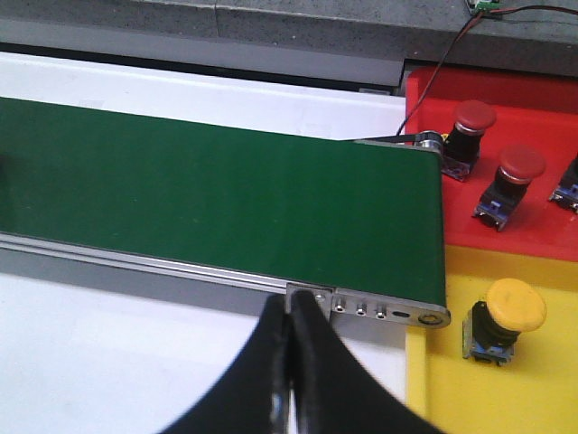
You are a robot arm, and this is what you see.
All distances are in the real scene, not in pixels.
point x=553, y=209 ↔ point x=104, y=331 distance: 16.7 inches
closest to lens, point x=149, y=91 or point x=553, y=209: Point x=553, y=209
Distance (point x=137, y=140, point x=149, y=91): 7.2 inches
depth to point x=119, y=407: 12.9 inches
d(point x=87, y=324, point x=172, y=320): 2.7 inches
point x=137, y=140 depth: 15.8 inches
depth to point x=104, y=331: 14.3 inches
